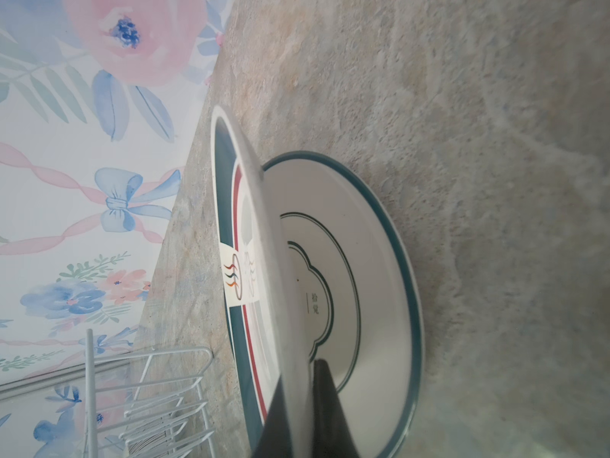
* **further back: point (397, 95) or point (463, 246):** point (397, 95)
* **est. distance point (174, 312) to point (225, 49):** 37cm
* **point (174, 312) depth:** 42cm
